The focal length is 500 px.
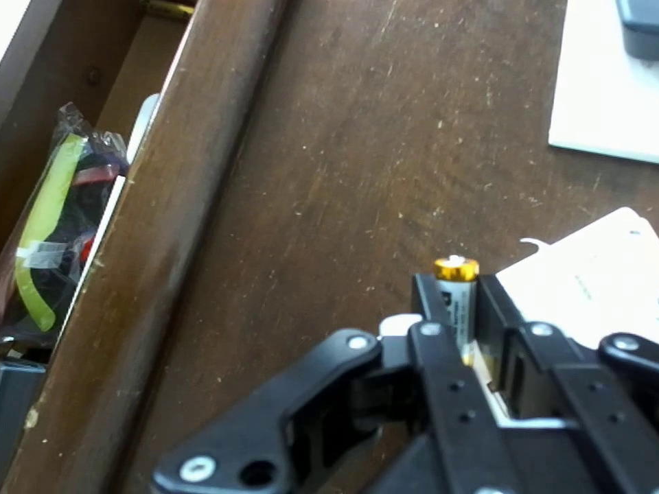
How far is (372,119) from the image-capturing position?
0.811 feet

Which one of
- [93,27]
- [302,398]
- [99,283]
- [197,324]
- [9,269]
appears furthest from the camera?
[93,27]

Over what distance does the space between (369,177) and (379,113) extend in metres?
0.034

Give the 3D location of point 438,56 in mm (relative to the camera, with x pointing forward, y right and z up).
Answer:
(252, 56, 96)

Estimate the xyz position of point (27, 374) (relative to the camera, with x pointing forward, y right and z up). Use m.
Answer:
(0.310, -0.178, -0.075)

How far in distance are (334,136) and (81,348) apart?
5.66 inches

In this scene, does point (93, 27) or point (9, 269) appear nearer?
point (9, 269)

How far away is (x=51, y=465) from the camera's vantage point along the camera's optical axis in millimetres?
201

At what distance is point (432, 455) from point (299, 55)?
0.222 metres

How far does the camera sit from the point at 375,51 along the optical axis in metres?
0.256

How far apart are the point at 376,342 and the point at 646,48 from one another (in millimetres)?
197

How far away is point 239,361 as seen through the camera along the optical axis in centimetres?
22.7

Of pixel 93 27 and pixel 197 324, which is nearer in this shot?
pixel 197 324

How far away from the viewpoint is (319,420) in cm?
10.2

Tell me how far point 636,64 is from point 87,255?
0.341 m

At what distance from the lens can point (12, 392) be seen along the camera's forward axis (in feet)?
1.004

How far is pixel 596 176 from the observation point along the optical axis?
0.231 meters

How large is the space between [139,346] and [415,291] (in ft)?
0.413

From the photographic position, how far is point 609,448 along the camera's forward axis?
7.6 centimetres

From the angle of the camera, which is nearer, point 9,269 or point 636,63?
point 636,63

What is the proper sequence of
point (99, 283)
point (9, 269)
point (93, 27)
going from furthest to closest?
point (93, 27) → point (9, 269) → point (99, 283)

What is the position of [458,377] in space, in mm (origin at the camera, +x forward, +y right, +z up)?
(99, 26, -26)

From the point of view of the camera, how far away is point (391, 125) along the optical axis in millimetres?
246
